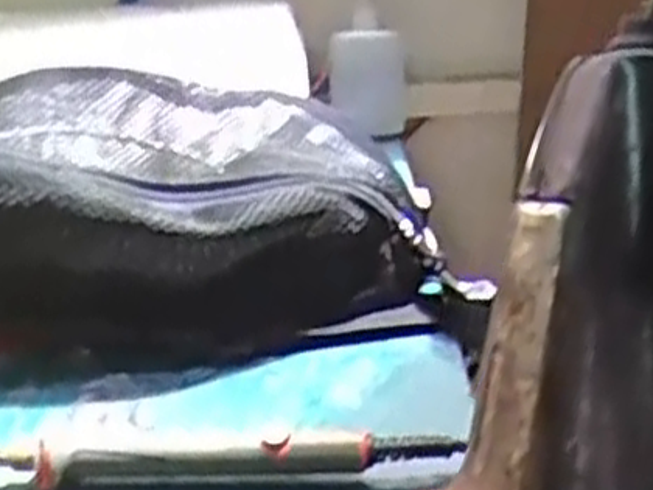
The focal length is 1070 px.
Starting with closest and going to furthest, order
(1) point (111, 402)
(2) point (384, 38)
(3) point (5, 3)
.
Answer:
(1) point (111, 402) < (2) point (384, 38) < (3) point (5, 3)

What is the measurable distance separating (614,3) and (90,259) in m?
0.379

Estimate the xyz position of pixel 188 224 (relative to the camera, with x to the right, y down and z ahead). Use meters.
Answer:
(-0.062, -0.009, 0.485)

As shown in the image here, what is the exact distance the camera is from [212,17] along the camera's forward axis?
66.0cm

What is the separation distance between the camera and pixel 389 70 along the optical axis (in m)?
0.666

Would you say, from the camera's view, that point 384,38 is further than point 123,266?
Yes

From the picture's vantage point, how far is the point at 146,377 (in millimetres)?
500

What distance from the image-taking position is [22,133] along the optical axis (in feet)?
1.696

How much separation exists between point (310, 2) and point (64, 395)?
0.296 meters

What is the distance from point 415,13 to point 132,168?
271 millimetres

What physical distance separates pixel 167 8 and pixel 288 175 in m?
0.202

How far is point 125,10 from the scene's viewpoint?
2.178 feet

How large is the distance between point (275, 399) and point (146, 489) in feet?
0.247

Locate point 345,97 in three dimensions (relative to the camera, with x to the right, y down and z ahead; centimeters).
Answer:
(1.2, -9.4, 68.3)

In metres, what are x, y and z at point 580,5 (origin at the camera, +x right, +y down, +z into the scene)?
(0.161, -0.151, 0.676)

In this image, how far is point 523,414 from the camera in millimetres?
127

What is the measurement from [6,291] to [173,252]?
8.3cm

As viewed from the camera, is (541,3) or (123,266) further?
(541,3)

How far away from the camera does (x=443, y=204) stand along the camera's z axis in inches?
30.14

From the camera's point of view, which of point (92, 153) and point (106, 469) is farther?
point (92, 153)

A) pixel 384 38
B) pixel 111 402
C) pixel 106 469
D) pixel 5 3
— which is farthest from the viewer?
pixel 5 3

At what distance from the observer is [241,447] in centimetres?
43.5

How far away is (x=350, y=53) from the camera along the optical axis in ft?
2.184
